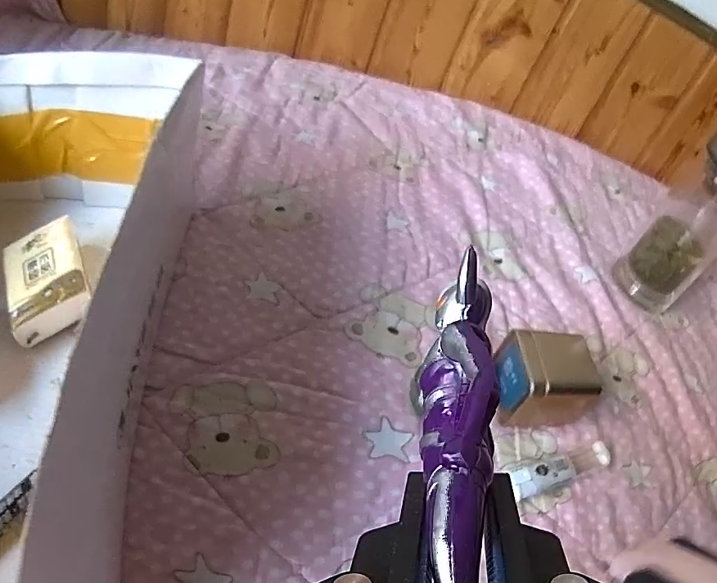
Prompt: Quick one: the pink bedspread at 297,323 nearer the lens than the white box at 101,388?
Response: No

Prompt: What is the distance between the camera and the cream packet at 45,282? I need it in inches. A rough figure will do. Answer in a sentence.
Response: The cream packet at 45,282 lies at roughly 10in from the camera.

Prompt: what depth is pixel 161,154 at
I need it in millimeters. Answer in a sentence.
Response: In camera coordinates, pixel 161,154 has a depth of 229mm.

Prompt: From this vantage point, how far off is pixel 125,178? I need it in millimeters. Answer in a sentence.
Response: From the viewpoint of this photo, pixel 125,178 is 330mm away.

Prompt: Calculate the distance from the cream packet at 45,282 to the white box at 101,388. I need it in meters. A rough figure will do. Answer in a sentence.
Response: The direct distance between the cream packet at 45,282 and the white box at 101,388 works out to 0.13m.

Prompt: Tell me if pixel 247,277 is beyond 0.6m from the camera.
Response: No

